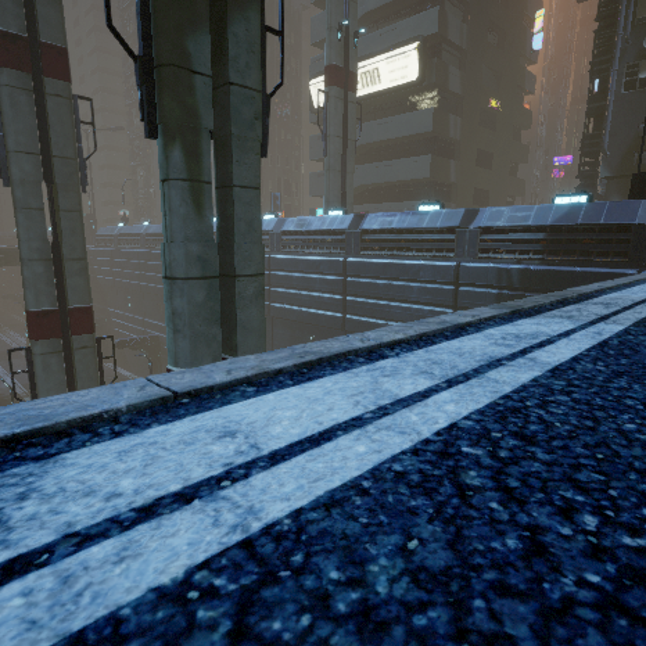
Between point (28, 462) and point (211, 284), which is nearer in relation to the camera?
point (28, 462)

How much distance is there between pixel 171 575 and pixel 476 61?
40.1 metres

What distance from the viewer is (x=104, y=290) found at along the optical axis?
45.8 m

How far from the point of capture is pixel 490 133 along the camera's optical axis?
36.5 meters

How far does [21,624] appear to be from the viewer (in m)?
0.66

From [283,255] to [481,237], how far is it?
1150cm

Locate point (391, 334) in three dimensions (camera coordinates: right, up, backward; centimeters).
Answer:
(42, -8, -273)

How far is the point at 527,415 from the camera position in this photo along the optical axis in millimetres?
1518

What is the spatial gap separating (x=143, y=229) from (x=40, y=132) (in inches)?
962

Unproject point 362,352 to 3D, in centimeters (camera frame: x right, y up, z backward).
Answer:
(21, -17, -241)

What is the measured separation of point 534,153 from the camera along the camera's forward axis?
170 ft

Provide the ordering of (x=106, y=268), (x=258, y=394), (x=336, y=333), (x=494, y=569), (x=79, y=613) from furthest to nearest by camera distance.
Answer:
(x=106, y=268) > (x=336, y=333) > (x=258, y=394) > (x=494, y=569) > (x=79, y=613)

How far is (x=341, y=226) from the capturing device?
22649 millimetres

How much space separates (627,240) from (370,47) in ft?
86.8

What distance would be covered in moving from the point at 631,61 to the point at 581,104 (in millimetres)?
42172

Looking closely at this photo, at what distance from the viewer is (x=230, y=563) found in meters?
0.79

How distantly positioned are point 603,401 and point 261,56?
31.9ft

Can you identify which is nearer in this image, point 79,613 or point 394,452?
point 79,613

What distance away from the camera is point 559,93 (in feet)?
180

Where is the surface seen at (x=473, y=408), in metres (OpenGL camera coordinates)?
(0.53, -0.31, -1.58)

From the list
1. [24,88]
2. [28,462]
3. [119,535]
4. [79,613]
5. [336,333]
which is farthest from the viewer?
[336,333]

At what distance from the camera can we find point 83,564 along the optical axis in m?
0.78

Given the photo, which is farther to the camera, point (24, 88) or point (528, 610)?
point (24, 88)
